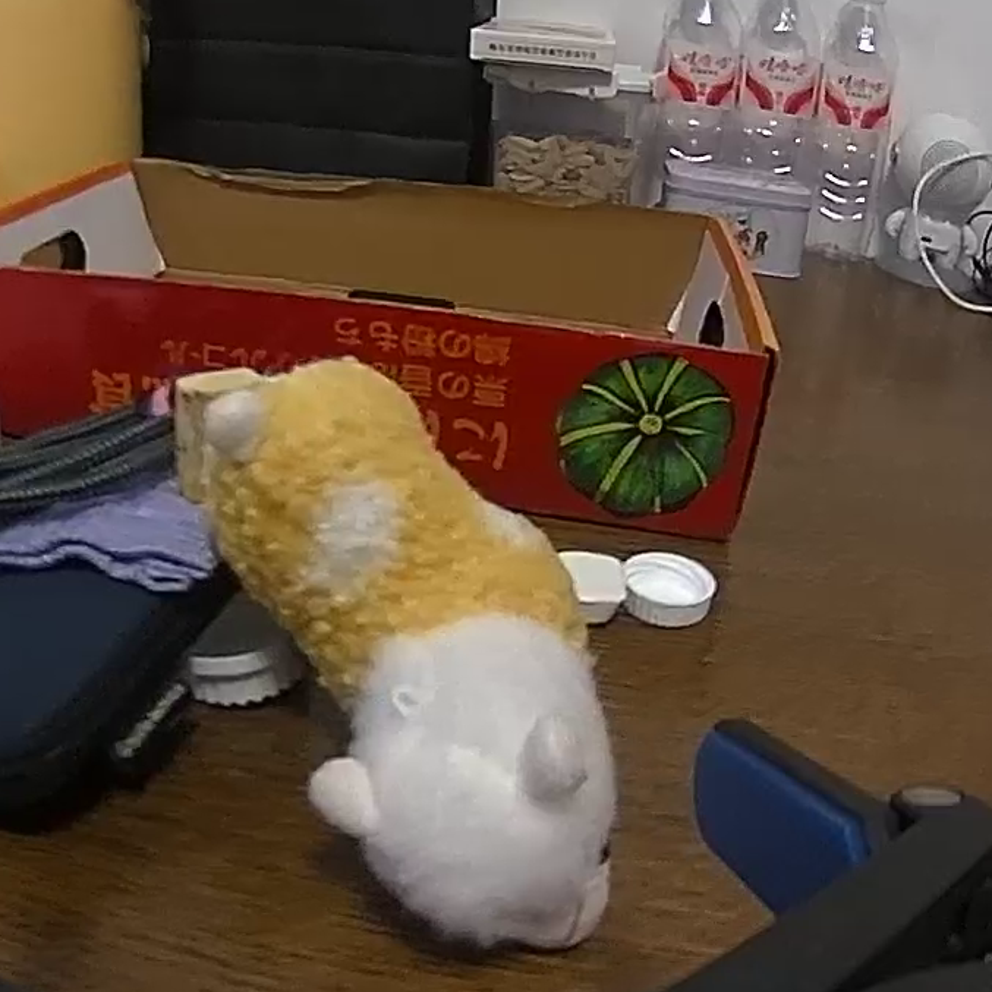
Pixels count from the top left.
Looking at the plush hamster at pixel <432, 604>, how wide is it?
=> ~5.7 cm
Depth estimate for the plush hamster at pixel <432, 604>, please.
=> ~22.7 cm
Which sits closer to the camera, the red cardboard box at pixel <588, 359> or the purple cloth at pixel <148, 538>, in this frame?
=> the purple cloth
